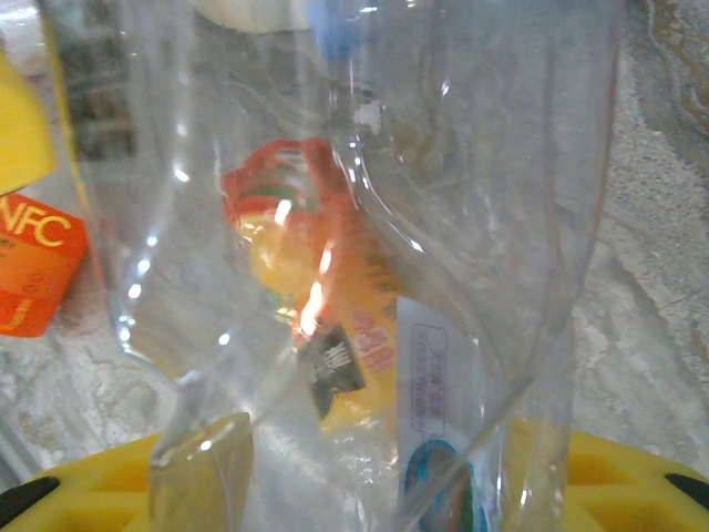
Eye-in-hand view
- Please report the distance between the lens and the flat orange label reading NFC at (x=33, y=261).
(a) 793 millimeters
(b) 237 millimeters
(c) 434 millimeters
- (b) 237 millimeters
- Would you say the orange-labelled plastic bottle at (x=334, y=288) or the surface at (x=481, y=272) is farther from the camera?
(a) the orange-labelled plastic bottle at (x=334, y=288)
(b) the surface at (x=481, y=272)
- (b) the surface at (x=481, y=272)
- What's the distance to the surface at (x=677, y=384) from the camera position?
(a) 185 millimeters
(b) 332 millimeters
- (a) 185 millimeters
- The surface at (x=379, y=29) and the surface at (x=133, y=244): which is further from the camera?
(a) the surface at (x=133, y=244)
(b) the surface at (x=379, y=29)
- (a) the surface at (x=133, y=244)
